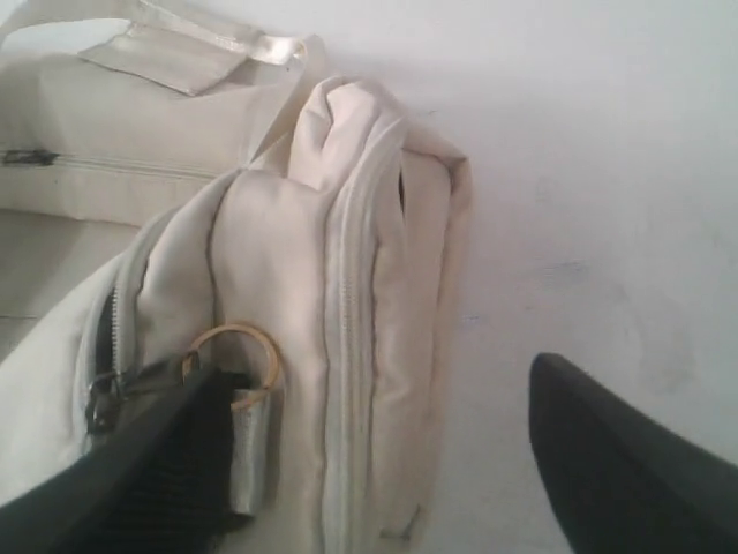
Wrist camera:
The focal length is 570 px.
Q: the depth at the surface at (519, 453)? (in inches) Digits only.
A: 11.6
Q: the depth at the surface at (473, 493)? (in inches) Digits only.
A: 11.5
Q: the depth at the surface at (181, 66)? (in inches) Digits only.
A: 14.5
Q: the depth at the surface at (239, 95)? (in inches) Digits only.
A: 14.0
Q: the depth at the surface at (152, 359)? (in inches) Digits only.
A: 7.5
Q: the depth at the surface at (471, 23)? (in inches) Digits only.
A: 15.5
